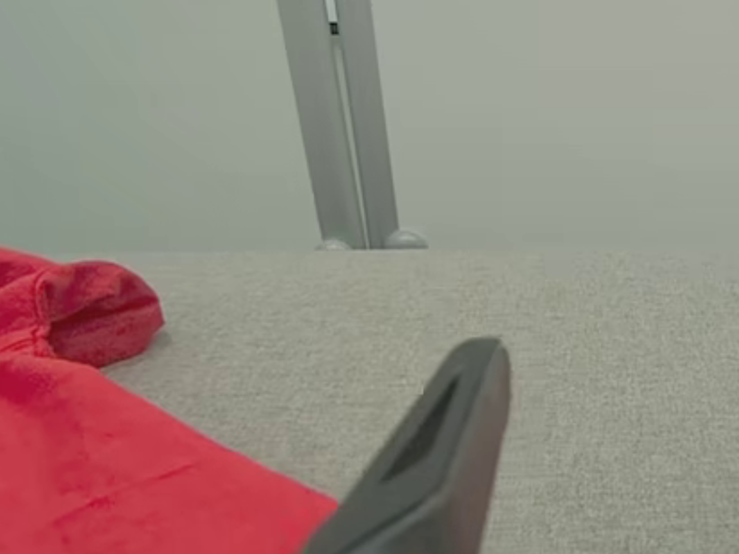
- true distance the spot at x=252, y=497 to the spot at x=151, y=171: 64.5 centimeters
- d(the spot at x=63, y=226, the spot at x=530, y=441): 71.0 centimeters
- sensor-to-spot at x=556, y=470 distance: 32.4 centimeters
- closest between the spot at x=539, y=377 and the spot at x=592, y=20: The spot at x=539, y=377
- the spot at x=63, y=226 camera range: 95.6 centimeters
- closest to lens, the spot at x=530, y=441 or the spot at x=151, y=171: The spot at x=530, y=441
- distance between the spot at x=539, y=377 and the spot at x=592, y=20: 48.7 centimeters
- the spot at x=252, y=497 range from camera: 30.8 centimeters
